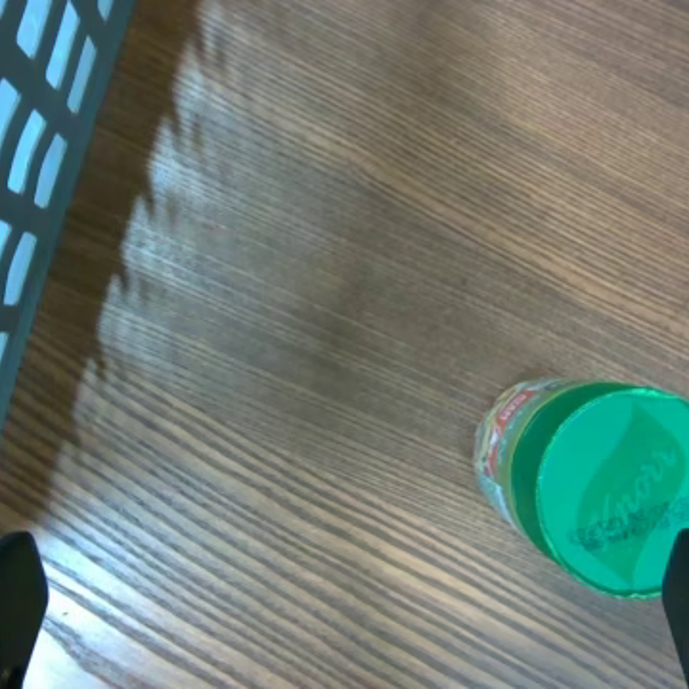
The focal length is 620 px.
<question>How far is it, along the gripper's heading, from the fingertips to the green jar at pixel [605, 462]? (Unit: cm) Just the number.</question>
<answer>8.6</answer>
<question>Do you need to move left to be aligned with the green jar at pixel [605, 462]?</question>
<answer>No.</answer>
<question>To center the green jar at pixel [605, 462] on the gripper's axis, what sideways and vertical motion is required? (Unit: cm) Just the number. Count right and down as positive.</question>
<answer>7.8, 4.4</answer>
